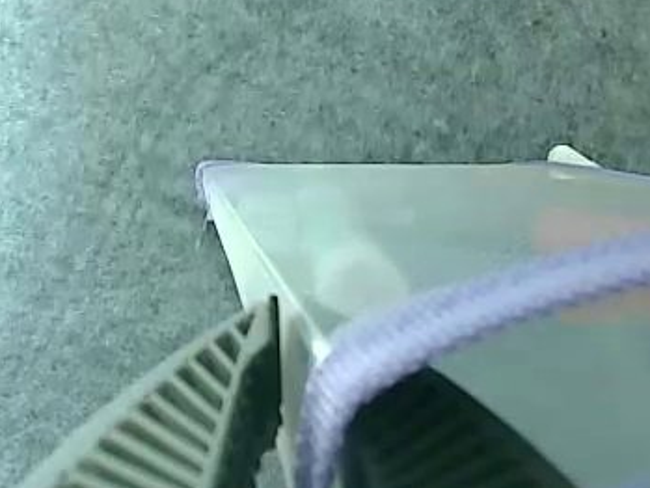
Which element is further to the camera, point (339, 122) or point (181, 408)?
point (339, 122)

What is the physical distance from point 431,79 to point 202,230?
0.105 m

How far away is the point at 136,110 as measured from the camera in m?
0.296

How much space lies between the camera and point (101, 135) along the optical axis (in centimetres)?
29.2

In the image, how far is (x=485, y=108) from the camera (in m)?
0.322

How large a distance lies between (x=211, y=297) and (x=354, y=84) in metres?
0.095

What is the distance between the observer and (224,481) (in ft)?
0.332

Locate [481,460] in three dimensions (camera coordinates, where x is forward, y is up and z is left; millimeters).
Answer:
(103, -26, -19)

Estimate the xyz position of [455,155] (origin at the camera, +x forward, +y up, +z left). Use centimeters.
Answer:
(31.8, 3.4, -5.0)

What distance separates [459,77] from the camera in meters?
0.322

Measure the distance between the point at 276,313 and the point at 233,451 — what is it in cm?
3.9

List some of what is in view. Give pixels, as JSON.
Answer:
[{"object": "pouch", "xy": [595, 300]}]

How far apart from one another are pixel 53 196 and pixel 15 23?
0.063 metres

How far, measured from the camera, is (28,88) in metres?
0.290

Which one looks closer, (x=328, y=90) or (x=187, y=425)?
(x=187, y=425)

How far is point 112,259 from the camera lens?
0.942 feet

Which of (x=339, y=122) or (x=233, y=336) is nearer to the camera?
(x=233, y=336)

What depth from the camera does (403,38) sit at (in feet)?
1.049
